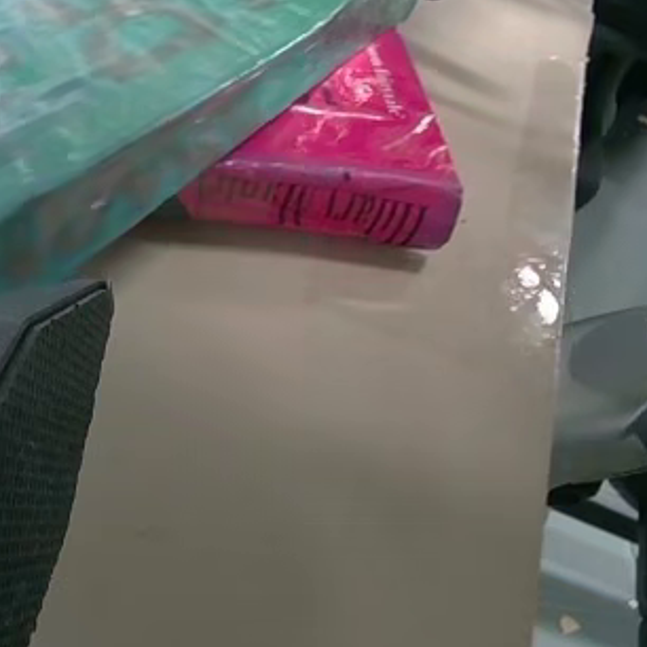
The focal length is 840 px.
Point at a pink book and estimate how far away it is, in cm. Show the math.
Location: (337, 165)
Endpoints: (283, 112), (386, 244)
Span in the image = √((386 - 283)² + (244 - 112)²) = 167 px
Physical span ≈ 4.3 cm
Distance = focal length · physical span / span in the image = 840 · 4.3 / 167 = 21.6 cm
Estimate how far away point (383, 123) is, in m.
0.223
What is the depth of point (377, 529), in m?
0.166
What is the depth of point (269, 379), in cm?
18.4
